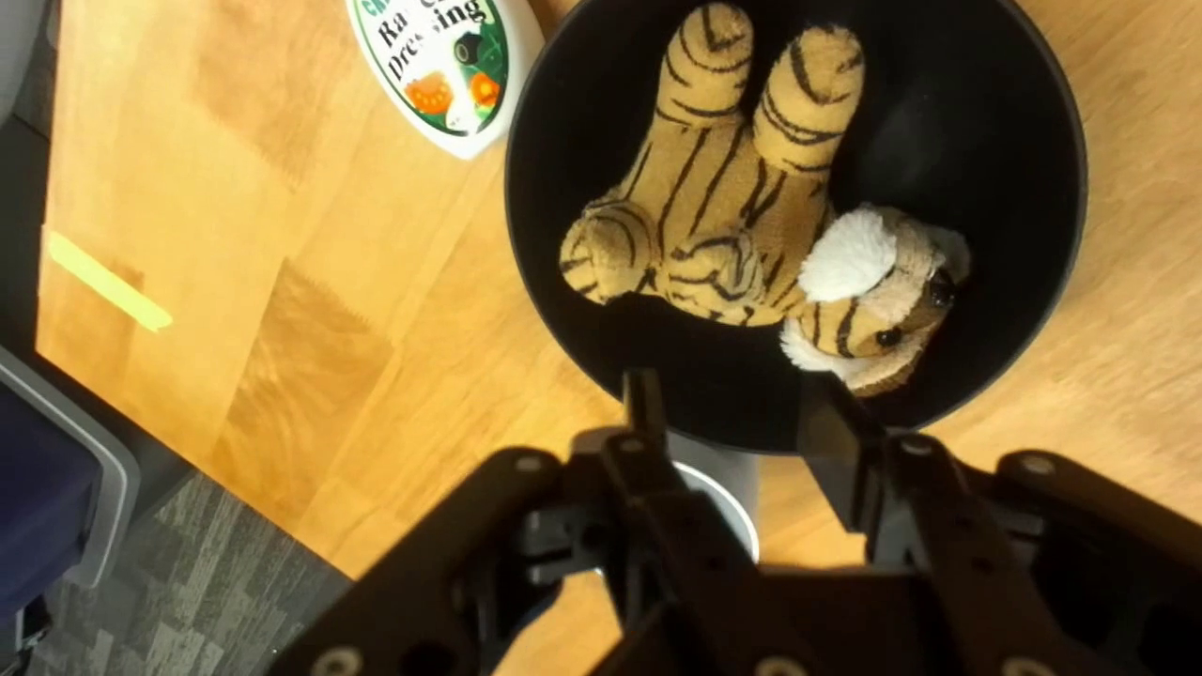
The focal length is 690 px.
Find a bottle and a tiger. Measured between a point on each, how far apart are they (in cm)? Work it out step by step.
Bottle: pixel (448, 48), depth ≈ 24.1 cm
Tiger: pixel (711, 233), depth ≈ 22.3 cm
Offset across the image ≈ 11.2 cm
Depth offset = 24.1 - 22.3 = 1.8 cm
Distance = √(offset across the image² + depth offset²) = √(11.2² + 1.8²) = 11.3 cm
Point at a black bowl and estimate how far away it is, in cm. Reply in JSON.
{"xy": [962, 151], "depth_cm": 22.5}
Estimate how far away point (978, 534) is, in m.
0.094
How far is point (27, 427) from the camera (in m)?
1.099
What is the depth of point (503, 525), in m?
0.103
